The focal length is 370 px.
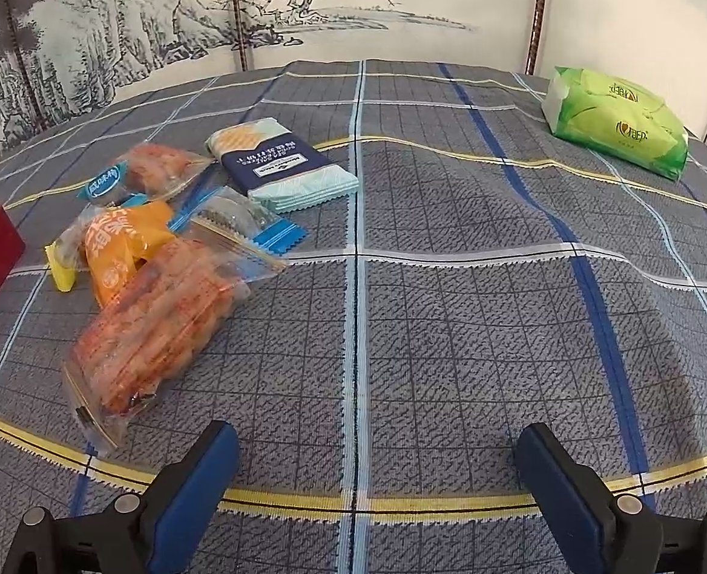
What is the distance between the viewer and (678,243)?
0.181m

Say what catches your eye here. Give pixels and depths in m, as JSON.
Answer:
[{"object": "green pack", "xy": [618, 121], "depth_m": 0.234}, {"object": "navy biscuit pack", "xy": [279, 167], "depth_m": 0.205}, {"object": "plaid-clothed table", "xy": [436, 336], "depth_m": 0.140}, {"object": "orange cracker bag", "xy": [158, 336], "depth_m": 0.124}]

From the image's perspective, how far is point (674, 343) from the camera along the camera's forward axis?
0.122 m

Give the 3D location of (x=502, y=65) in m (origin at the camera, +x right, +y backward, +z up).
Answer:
(0.248, -0.527, 0.395)

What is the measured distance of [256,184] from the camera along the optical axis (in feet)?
0.633

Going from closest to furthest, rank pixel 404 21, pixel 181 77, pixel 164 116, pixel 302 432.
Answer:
pixel 302 432 < pixel 164 116 < pixel 404 21 < pixel 181 77

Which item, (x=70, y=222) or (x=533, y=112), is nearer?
(x=70, y=222)

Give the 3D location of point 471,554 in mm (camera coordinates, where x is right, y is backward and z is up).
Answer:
(34, -85, -78)

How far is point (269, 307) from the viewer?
15.5 cm

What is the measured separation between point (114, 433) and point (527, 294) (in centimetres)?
18.1

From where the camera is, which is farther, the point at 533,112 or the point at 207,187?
the point at 533,112

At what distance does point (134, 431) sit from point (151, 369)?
0.026m

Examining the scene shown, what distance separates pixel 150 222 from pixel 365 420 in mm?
140

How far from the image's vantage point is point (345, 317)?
14.9cm

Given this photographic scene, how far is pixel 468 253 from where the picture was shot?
172 millimetres

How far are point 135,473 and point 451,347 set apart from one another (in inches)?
5.08

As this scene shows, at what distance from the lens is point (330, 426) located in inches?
4.64

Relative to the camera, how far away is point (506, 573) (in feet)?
0.259
